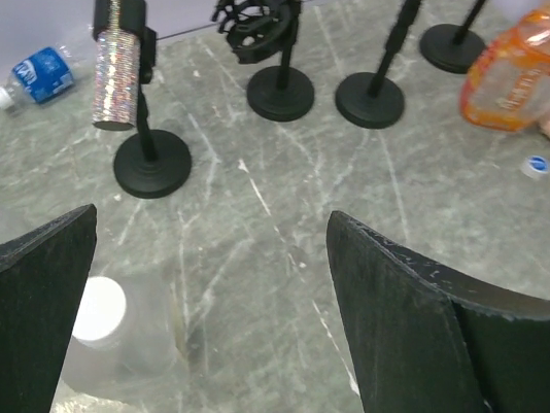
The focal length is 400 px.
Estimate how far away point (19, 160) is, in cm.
57.7
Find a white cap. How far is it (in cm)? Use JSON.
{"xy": [101, 310], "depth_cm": 24.4}
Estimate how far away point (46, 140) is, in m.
0.596
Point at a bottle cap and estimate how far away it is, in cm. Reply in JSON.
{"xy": [536, 166], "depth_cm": 56.0}
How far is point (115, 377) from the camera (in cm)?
27.5
